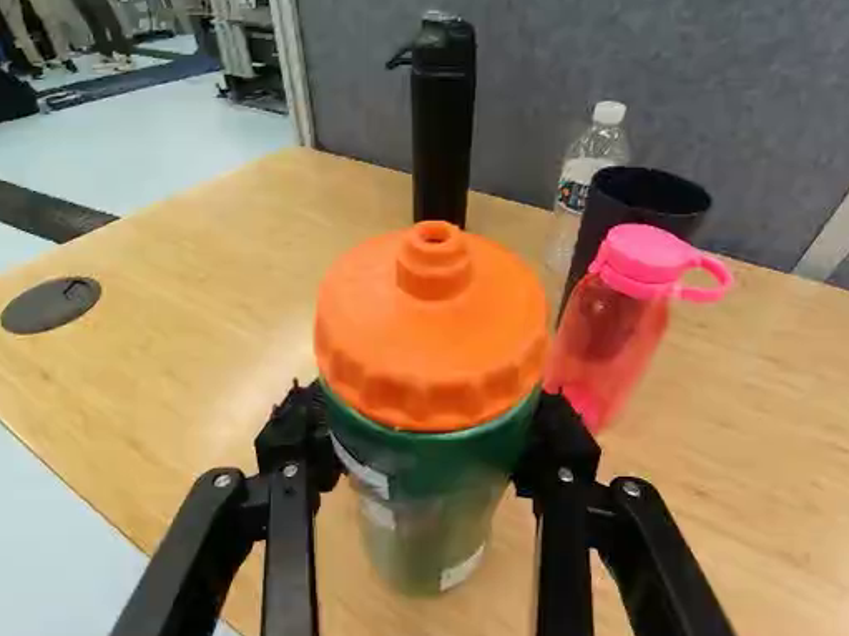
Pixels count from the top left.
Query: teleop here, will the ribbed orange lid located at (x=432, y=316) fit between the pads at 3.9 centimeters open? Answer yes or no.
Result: no
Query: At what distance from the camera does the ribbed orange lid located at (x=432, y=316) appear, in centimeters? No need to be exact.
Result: About 10 centimeters from the camera.
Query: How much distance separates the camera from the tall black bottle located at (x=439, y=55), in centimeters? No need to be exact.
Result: Its depth is about 40 centimeters.
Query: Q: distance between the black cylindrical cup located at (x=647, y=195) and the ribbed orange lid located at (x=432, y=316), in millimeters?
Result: Somewhere around 323 millimeters.
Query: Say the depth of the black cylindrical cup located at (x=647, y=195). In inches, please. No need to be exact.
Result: I'd say 13 inches.
